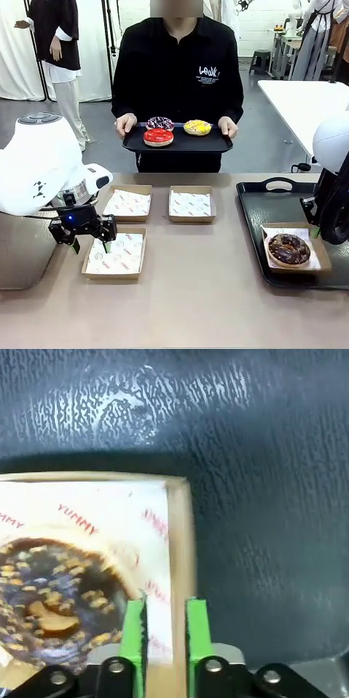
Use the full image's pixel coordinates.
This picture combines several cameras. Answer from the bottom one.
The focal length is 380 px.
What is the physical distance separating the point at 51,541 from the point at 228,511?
0.09m

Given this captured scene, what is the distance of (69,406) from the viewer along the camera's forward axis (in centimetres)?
18.1

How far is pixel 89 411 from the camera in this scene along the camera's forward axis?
0.18m

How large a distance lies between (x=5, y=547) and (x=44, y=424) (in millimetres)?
67

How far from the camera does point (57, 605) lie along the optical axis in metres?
0.19

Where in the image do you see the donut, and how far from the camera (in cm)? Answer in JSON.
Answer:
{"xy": [46, 603], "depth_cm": 18.6}

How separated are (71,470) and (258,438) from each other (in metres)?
0.10

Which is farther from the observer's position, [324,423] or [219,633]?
[219,633]

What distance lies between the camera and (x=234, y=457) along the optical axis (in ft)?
0.62

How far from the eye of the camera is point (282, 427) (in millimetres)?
182

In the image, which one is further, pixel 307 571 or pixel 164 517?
pixel 307 571

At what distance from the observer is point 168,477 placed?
0.19m

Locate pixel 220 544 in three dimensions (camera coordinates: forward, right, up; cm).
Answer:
(20.9, 2.5, -1.2)

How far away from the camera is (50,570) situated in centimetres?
17.9

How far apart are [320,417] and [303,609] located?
0.12 metres

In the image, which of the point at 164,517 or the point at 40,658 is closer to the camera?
the point at 164,517

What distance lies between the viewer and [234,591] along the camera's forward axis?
0.724 ft

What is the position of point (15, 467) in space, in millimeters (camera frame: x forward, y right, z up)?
(194, -88, 31)
